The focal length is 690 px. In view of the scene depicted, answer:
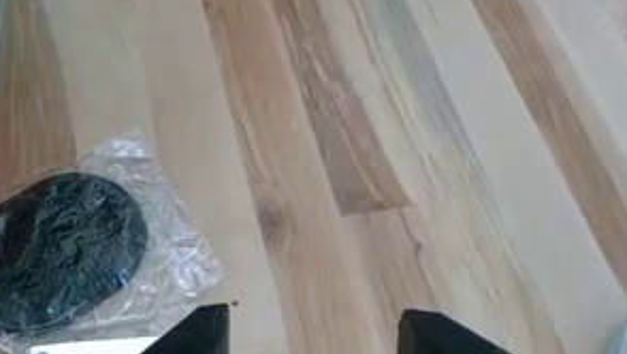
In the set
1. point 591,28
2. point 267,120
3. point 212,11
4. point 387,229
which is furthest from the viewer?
point 591,28

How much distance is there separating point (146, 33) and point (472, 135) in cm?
20.4

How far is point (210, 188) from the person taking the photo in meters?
0.365

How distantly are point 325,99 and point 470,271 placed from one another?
0.425 ft

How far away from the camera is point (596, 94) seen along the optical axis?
441 mm

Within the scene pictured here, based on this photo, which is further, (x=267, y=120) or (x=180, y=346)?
(x=267, y=120)

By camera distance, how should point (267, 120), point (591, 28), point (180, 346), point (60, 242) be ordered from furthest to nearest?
point (591, 28) > point (267, 120) > point (60, 242) > point (180, 346)

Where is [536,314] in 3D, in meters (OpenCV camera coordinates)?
(0.110, 0.069, 0.351)

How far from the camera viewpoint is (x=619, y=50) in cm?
46.6

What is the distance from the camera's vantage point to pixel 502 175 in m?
0.397

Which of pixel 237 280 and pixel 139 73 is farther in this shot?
pixel 139 73

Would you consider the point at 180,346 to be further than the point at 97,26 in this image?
No

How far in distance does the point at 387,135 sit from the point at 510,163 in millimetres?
71

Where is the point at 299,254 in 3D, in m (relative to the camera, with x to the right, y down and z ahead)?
(-0.008, 0.040, 0.351)

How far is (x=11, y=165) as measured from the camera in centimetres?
35.6

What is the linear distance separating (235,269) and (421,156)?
126mm

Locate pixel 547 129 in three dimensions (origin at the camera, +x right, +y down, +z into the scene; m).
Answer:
(0.135, -0.027, 0.421)

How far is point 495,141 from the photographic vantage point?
1.342ft

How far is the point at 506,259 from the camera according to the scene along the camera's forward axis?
14.45 inches

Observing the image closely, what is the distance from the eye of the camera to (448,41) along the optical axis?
45.0 cm

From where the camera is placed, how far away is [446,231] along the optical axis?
37.1 cm

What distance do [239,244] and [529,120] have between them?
0.628ft
